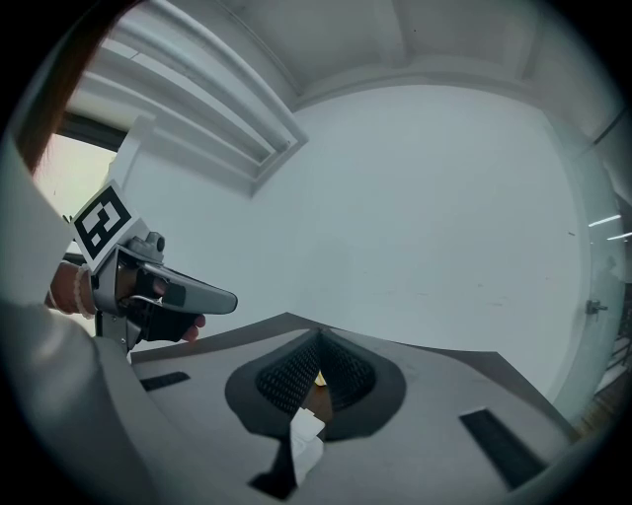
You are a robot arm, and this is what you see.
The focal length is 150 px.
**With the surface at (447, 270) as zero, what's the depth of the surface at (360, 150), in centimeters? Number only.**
27.0

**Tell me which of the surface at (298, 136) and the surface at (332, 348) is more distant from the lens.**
surface at (298, 136)

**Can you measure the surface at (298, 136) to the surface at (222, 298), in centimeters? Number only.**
137.2

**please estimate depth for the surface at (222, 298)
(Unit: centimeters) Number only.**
13.7

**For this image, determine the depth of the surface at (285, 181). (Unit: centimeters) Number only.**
113.0

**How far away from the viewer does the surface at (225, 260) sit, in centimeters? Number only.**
112.8

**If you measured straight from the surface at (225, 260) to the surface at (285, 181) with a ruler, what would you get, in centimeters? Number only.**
82.0

